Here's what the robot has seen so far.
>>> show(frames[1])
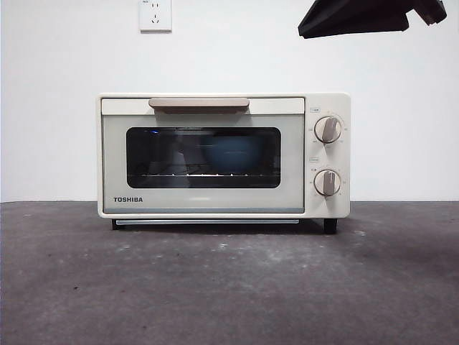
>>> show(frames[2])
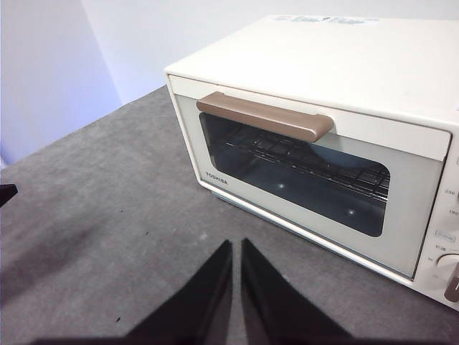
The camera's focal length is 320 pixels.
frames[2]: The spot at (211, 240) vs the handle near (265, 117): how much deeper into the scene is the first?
5.9 inches.

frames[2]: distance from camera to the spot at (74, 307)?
14.9 inches.

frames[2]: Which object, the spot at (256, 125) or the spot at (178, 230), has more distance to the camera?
The spot at (178, 230).

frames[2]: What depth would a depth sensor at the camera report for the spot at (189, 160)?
22.8 inches.

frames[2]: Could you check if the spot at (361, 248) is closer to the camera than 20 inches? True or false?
True.

